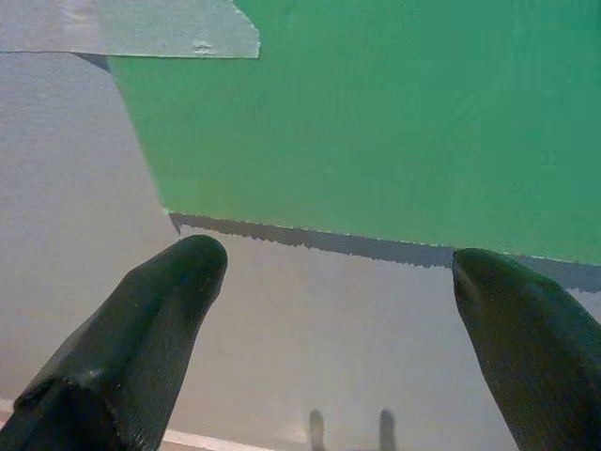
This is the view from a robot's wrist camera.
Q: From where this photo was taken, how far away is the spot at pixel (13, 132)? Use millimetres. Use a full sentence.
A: From the viewpoint of this photo, the spot at pixel (13, 132) is 211 mm away.
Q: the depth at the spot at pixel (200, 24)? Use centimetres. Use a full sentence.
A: In this image, the depth of the spot at pixel (200, 24) is roughly 14.6 cm.
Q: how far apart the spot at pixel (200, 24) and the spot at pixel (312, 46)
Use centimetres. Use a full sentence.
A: Measured point to point, the spot at pixel (200, 24) and the spot at pixel (312, 46) are 4.4 cm apart.
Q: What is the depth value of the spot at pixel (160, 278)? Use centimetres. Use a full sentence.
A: The spot at pixel (160, 278) is at a depth of 7.5 cm.
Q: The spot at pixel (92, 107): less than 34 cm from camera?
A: yes
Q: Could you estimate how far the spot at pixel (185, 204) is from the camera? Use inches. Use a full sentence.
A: The distance between the lens and the spot at pixel (185, 204) is 8.6 in.
